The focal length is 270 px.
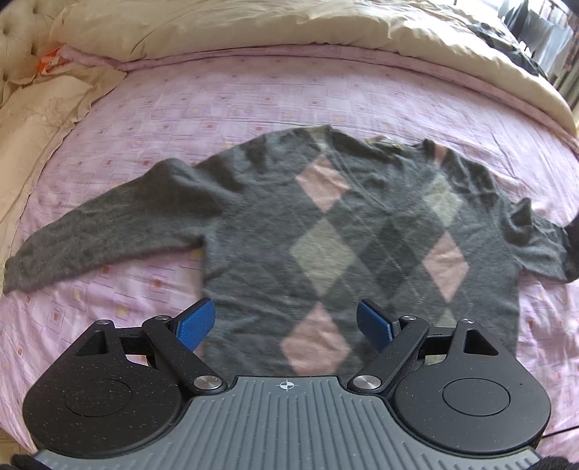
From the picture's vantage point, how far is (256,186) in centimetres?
31.8

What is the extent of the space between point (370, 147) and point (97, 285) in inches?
15.79

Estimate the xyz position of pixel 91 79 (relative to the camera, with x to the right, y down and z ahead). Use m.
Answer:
(-0.500, -0.417, 0.456)

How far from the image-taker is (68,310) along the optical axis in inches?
9.93

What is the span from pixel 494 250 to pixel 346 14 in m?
0.559

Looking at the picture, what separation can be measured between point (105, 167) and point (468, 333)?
0.476m

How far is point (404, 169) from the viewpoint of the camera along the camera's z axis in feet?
1.116

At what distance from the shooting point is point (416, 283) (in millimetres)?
267

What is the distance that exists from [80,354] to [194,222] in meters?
0.240

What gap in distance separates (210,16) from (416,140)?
545 millimetres

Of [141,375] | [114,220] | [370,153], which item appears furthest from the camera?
[370,153]

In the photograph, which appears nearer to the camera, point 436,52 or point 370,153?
point 370,153

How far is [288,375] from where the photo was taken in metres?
0.228

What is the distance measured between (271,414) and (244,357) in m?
0.201

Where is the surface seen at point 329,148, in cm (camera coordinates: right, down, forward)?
(5.8, -12.8, 34.8)

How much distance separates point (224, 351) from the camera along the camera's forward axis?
23.7cm

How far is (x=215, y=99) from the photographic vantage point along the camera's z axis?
0.417m

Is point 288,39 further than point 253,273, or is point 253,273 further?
point 288,39

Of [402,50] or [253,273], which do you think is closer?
[253,273]

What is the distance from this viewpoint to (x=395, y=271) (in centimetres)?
27.4

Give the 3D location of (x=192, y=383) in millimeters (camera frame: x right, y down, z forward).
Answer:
(-25, 37, 61)

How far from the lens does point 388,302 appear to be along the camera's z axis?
0.851 ft

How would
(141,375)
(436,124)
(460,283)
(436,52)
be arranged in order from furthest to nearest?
(436,52)
(436,124)
(460,283)
(141,375)
